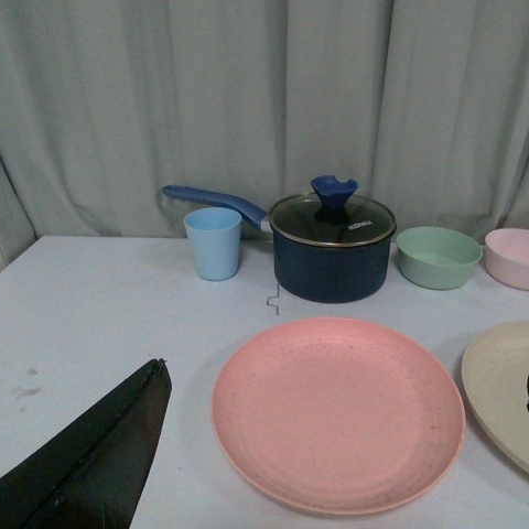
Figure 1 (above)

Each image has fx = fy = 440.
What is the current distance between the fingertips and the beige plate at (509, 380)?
approx 41.3 cm
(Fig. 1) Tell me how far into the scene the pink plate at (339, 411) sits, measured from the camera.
I'd estimate 41.9 cm.
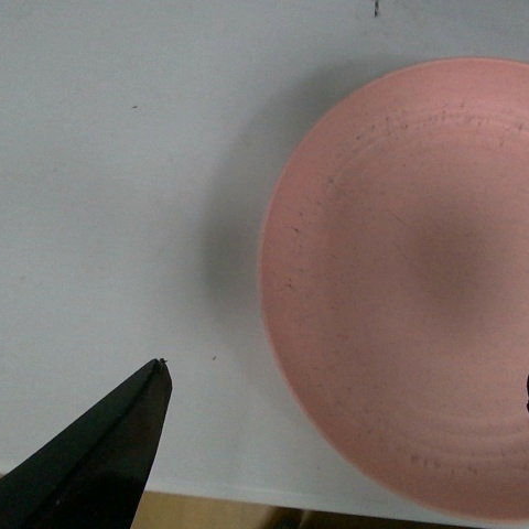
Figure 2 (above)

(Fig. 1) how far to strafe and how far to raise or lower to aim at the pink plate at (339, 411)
It needs 2.9 cm to the right and 25.6 cm down.
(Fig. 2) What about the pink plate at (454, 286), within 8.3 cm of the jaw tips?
nope
